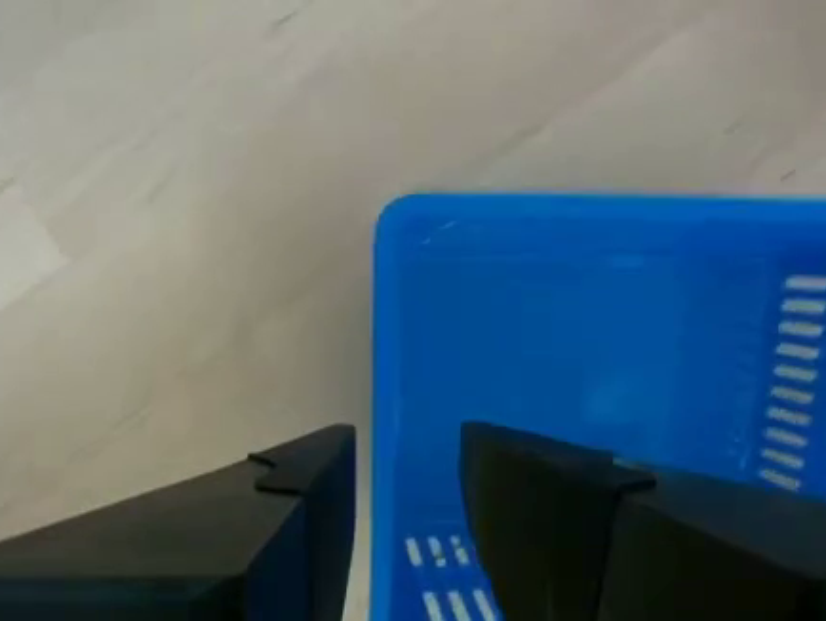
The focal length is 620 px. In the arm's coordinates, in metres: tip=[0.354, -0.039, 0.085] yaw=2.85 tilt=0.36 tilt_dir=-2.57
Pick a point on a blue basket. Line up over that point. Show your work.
Blue basket: pixel (701, 334)
Spot straight below the gripper: (308, 382)
Gap right in the picture ≈ 0.139 m
Gap up in the picture ≈ 0.014 m
Picture right, in the arm's axes = (cos(yaw), sin(yaw)) = (cos(2.85), sin(2.85)) = (-0.958, 0.287)
Picture up, in the arm's axes = (-sin(yaw), cos(yaw)) = (-0.287, -0.958)
Move = gap right * picture right + gap up * picture up = 0.139 * (-0.958, 0.287) + 0.014 * (-0.287, -0.958) = (-0.137, 0.026) m
New position = tip + move = (0.354, -0.039) + (-0.137, 0.026) = (0.217, -0.013) m
Distance to move = sqrt((-0.137)^2 + 0.026^2) = 0.139 m
Lined up before moving (within 0.02 m)? 0.139 >= 0.02, so no
